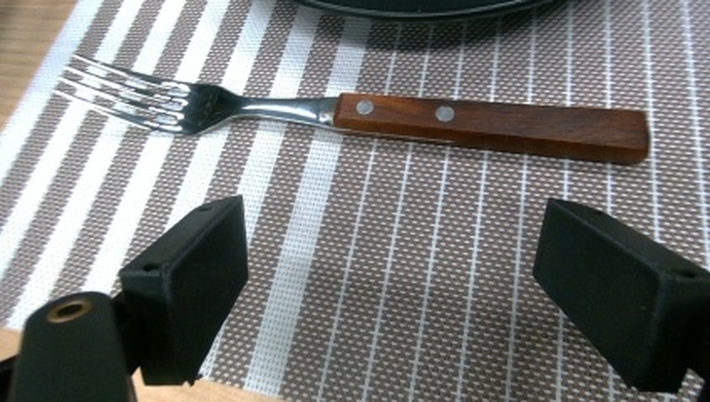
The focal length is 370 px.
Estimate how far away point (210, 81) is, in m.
0.15
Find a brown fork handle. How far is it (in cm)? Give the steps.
Pixel: (578, 133)
Edge pixels: (336, 113), (648, 139)
Size in pixels = sqrt((648 - 336)**2 + (139 - 113)**2) = 313 px
Physical size ~ 9.6 cm
Depth = focal length * physical size / size in pixels = 370 * 9.6 / 313 = 11.3 cm
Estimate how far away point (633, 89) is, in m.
0.12
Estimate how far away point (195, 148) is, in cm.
14.0
